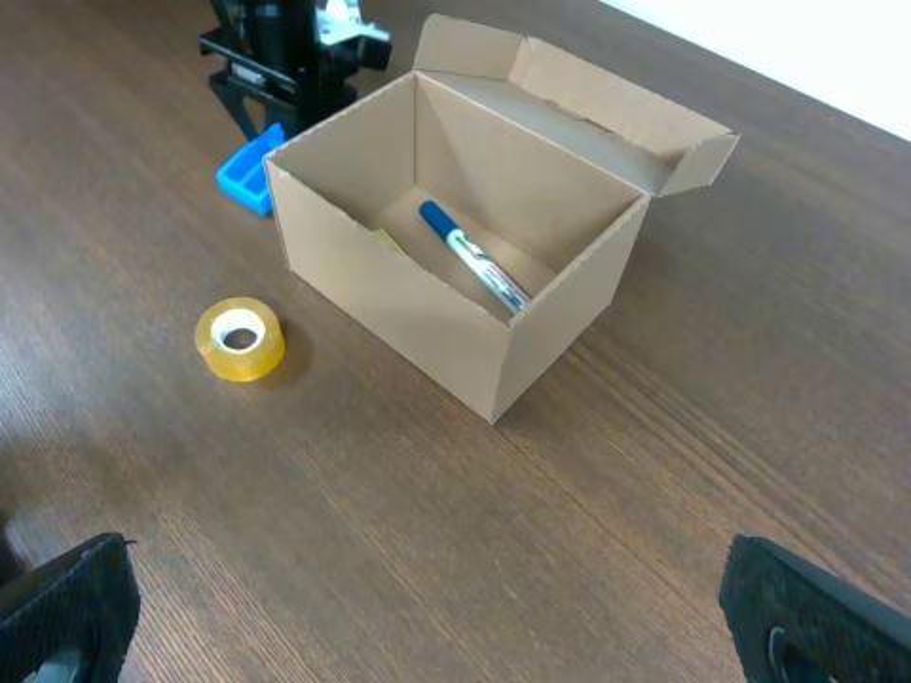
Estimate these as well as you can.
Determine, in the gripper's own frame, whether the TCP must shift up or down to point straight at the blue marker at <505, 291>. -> down
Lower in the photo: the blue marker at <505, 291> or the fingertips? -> the fingertips
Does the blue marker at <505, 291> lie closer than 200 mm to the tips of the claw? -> nope
